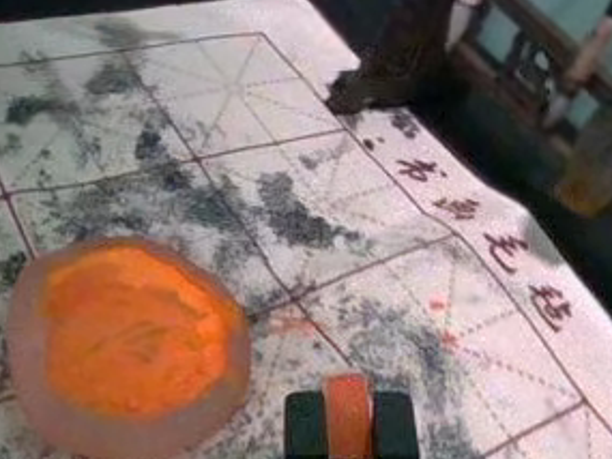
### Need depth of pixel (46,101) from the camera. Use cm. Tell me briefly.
It's about 44.1 cm away.

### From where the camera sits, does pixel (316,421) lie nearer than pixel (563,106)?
Yes.

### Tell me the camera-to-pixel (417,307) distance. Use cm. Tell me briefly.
Depth: 39.2 cm.

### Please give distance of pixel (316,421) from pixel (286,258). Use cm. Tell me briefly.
~25.5 cm

